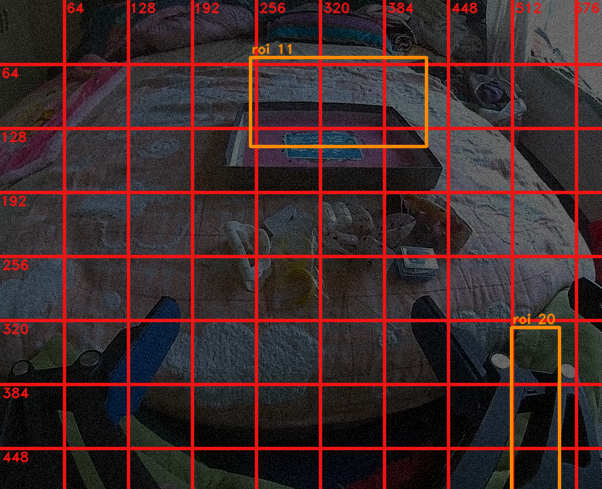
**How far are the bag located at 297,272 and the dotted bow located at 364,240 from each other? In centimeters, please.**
~7.5 cm

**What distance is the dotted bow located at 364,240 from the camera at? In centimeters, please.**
~28.6 cm

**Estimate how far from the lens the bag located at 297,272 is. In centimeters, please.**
~28.2 cm

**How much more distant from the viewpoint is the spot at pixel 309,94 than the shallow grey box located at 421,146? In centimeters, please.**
~19.7 cm

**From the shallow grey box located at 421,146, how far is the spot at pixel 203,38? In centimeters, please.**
~124.8 cm

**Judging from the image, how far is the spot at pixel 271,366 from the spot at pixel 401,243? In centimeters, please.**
~20.3 cm

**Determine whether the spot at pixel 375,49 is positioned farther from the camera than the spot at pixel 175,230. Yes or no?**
yes

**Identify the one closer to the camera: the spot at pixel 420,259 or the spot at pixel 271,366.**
the spot at pixel 271,366

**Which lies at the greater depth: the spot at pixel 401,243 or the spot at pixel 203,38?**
the spot at pixel 203,38

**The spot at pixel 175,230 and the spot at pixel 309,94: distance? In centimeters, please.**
~48.7 cm

